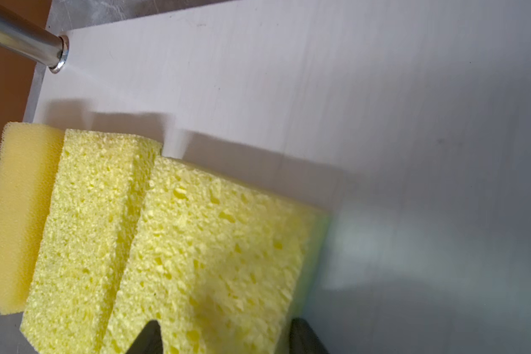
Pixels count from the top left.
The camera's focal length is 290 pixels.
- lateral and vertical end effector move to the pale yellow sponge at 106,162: Left by 6 centimeters, up by 2 centimeters.
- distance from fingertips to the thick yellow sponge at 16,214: 16 centimeters.
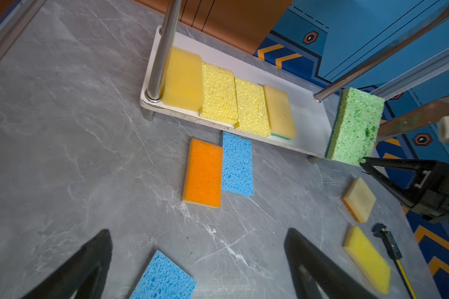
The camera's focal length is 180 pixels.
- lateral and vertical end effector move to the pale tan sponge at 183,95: Left by 2 centimeters, up by 1 centimeter.
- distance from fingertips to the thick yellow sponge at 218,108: 26 centimeters.
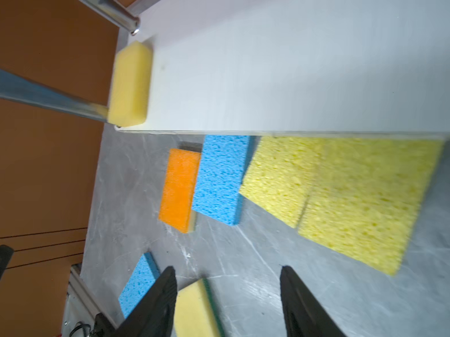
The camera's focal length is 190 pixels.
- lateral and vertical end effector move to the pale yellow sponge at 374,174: Right by 12 centimeters, up by 1 centimeter.
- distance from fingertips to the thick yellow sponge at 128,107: 26 centimeters.
